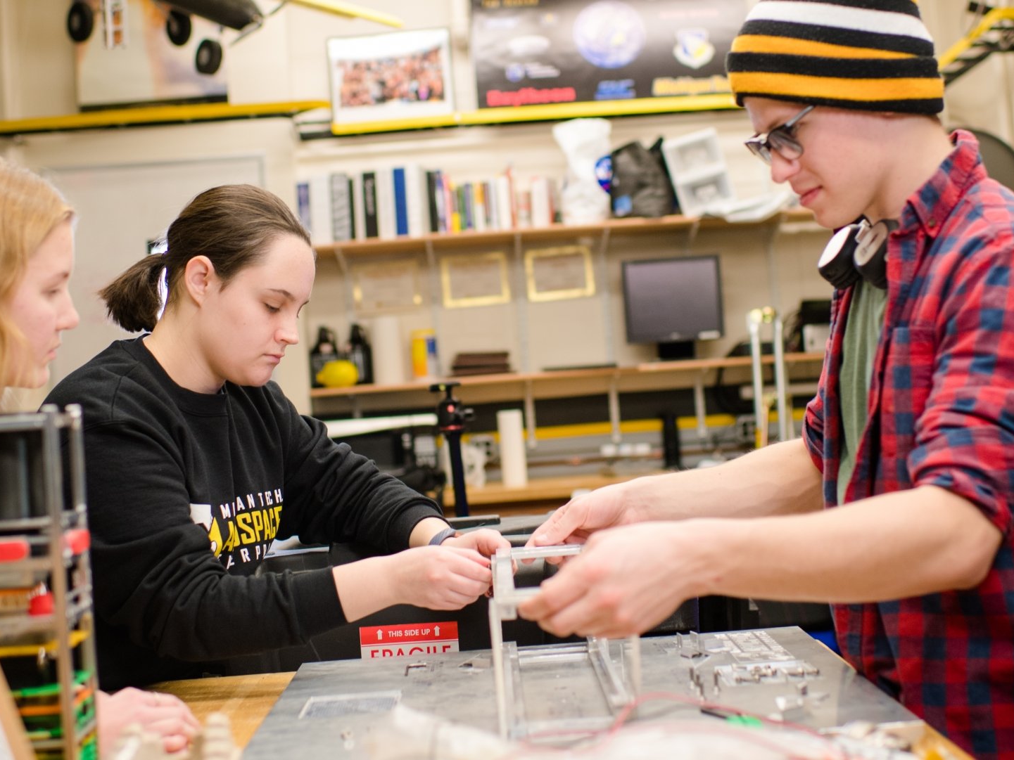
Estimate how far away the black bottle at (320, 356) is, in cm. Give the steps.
Edges: (332, 330), (313, 387)
Actual size ≈ 28.7 cm
Size in the image = √((332 - 313)² + (387 - 330)²) = 60 px
Focal length ≈ 990 px
Depth = focal length × actual size / size in the image = 990 × 28.7 / 60 = 473.6 cm
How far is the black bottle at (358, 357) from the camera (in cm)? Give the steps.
Edges: (358, 323), (361, 384)
Actual size ≈ 28.8 cm
Size in the image = √((361 - 358)² + (384 - 323)²) = 61 px
Depth = focal length × actual size / size in the image = 990 × 28.8 / 61 = 467.4 cm
